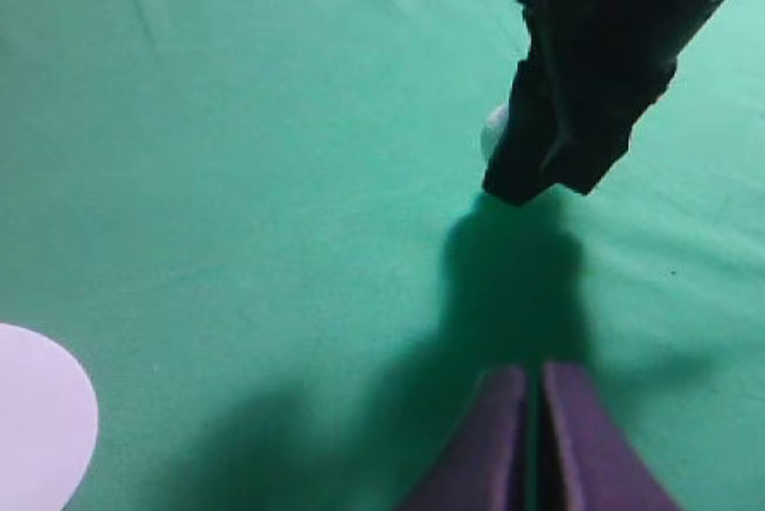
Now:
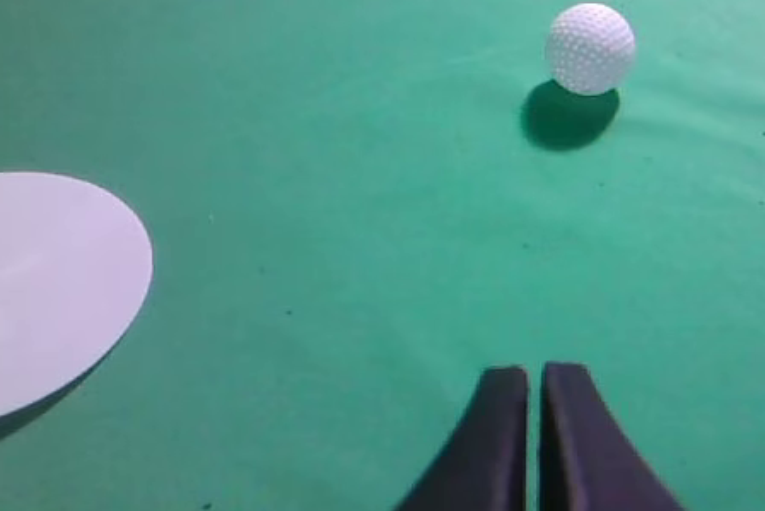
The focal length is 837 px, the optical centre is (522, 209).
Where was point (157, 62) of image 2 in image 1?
[98, 191]
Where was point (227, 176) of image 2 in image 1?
[171, 319]
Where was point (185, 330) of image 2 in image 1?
[132, 488]
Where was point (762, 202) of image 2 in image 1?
[670, 345]
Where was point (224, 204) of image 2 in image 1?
[168, 349]
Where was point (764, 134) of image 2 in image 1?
[673, 273]
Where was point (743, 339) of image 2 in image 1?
hidden
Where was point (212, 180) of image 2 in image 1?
[156, 323]
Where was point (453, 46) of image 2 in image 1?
[388, 176]
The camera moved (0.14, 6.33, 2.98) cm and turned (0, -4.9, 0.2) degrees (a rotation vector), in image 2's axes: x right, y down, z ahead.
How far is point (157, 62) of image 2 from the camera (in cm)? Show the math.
Same point in image 1: (98, 191)
Lens distortion: small
Corrected for the turn = (98, 191) rotated by (0, 4.9, -0.2) degrees = (184, 193)
Disparity in y = 193 − 62 = 131 px
Pixels from centre = 193 − 209 = -16 px
Depth = (focal length × move down − pixels from centre × move ahead) / disparity = (837 × 6.33 − (-16) × 2.98) / 131 = (5298.21 − (-47.68)) / 131 = 5345.89 / 131 = 40.8 cm
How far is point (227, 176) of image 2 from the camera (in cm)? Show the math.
Same point in image 1: (171, 319)
Lens distortion: small
Corrected for the turn = (171, 319) rotated by (0, 4.9, -0.2) degrees = (253, 317)
Disparity in y = 317 − 176 = 141 px
Pixels from centre = 317 − 209 = 108 px
Depth = (focal length × move down − pixels from centre × move ahead) / disparity = (837 × 6.33 − 108 × 2.98) / 141 = (5298.21 − 321.84) / 141 = 4976.37 / 141 = 35.3 cm
